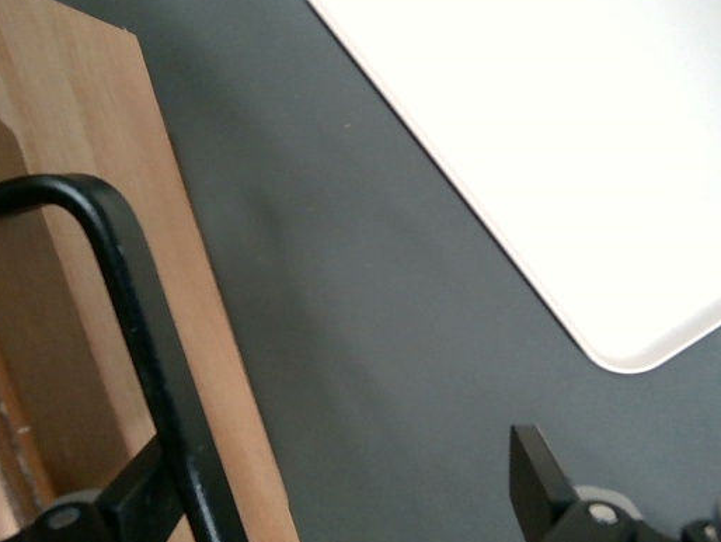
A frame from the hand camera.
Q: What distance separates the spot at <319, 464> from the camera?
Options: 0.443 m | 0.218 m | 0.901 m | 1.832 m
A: 0.443 m
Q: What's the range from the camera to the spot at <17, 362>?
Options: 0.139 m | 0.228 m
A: 0.139 m
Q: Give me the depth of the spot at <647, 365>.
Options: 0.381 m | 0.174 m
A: 0.381 m
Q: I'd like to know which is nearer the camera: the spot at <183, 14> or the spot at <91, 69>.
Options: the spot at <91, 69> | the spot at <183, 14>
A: the spot at <91, 69>
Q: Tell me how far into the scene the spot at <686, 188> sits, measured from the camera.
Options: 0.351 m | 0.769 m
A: 0.351 m
